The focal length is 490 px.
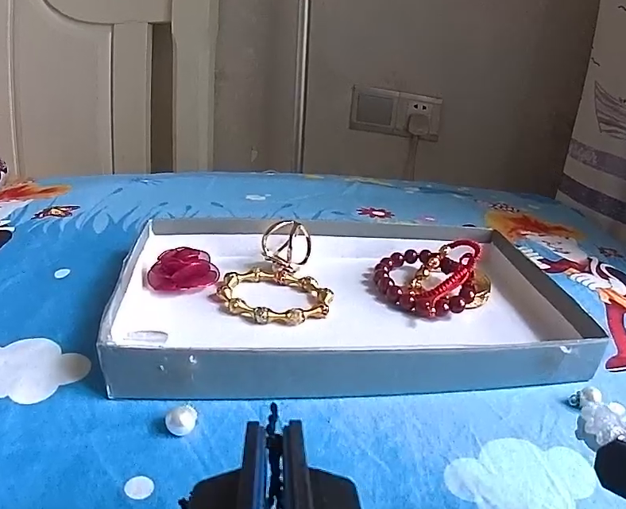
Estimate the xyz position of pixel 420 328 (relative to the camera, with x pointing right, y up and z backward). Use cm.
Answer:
(6.9, -4.6, -30.7)

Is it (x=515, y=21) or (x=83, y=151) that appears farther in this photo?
(x=83, y=151)

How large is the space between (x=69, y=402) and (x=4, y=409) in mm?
36

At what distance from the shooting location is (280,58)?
884mm

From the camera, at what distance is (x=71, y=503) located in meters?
0.162

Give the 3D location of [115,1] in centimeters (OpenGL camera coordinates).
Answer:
(-35.9, 49.3, -79.3)

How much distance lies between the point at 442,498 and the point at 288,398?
0.091 meters

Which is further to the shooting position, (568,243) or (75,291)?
(568,243)

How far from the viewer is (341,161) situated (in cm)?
95.6

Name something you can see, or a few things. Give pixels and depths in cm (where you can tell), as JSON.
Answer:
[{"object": "gold bracelet", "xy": [275, 300]}, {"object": "grey tray", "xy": [357, 371], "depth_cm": 23.5}, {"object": "red flower", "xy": [182, 270], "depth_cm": 31.3}]

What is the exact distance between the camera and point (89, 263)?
0.356m

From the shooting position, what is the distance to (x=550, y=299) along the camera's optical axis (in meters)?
0.326

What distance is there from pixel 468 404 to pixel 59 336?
9.47 inches

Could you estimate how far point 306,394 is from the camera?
0.237 metres

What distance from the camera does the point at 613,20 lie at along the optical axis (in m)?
0.598

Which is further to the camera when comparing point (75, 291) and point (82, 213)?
point (82, 213)

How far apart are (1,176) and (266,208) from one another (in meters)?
0.529

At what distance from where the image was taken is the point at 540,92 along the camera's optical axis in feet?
2.888
